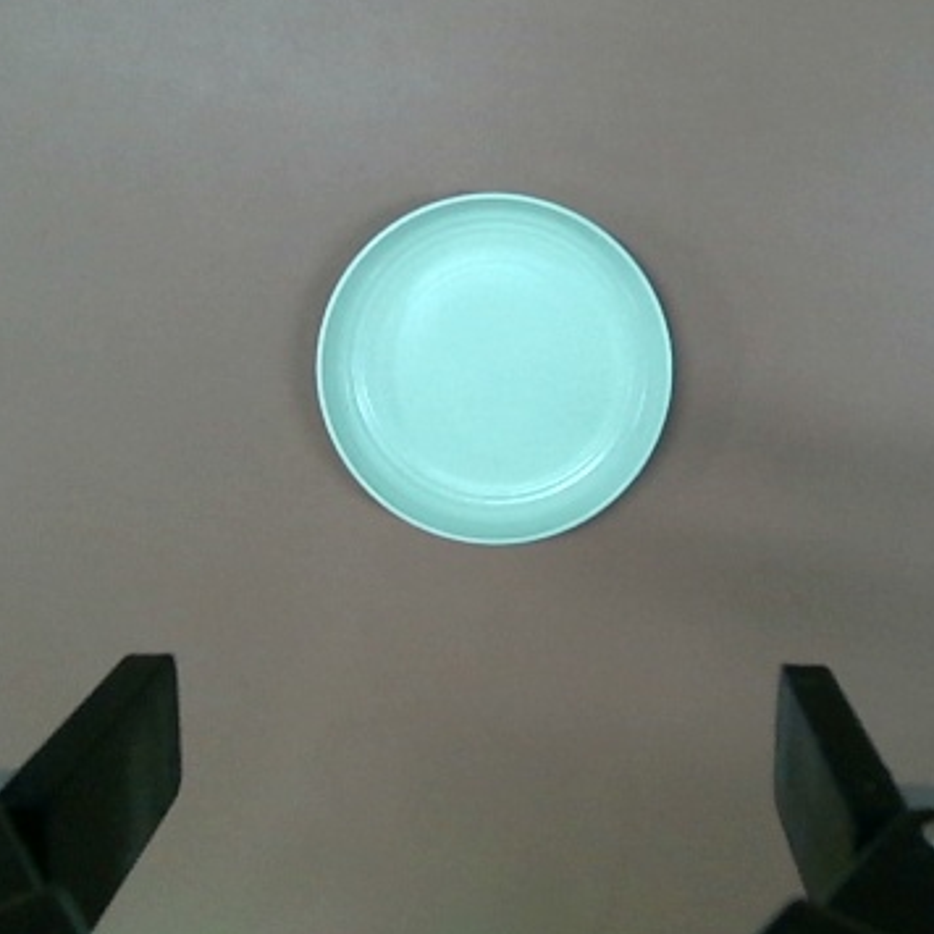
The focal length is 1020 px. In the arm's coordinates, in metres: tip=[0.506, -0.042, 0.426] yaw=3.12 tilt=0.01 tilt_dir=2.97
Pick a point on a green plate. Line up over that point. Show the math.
Green plate: at (497, 365)
Spot straight below the gripper: (521, 371)
Error right in the picture ≈ -0.014 m
Error up in the picture ≈ 0.003 m
Picture right, in the arm's axes = (cos(yaw), sin(yaw)) = (cos(3.12), sin(3.12)) = (-1.000, 0.022)
Picture up, in the arm's axes = (-sin(yaw), cos(yaw)) = (-0.022, -1.000)
Move = error right * picture right + error up * picture up = -0.014 * (-1.000, 0.022) + 0.003 * (-0.022, -1.000) = (0.014, -0.003) m
New position = tip + move = (0.506, -0.042) + (0.014, -0.003) = (0.520, -0.045) m
Distance to move = sqrt(0.014^2 + (-0.003)^2) = 0.014 m
Lined up before moving (within 0.02 m)? 0.014 < 0.02, so yes
